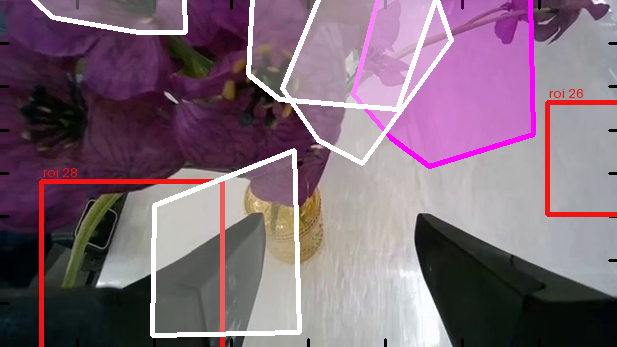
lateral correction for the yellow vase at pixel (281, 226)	Left.
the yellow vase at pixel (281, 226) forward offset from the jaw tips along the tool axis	121 millimeters.
